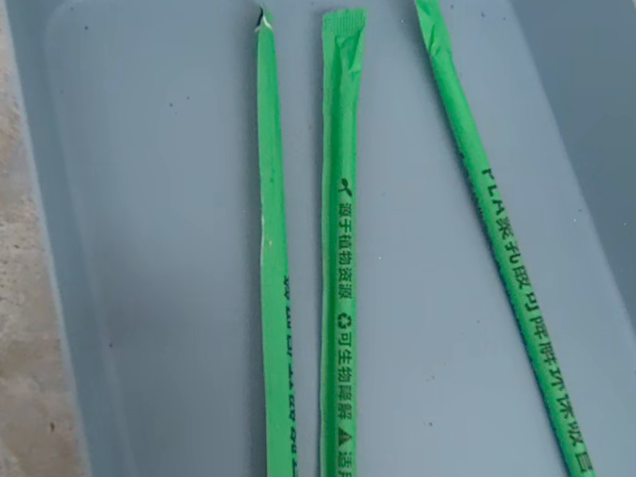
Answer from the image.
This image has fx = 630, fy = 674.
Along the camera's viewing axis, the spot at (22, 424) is fifteen centimetres out.
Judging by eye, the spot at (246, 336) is seventeen centimetres from the camera.
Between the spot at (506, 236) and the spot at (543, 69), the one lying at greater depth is the spot at (543, 69).
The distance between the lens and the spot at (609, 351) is twenty-one centimetres.
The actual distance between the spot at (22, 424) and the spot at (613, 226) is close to nineteen centimetres.
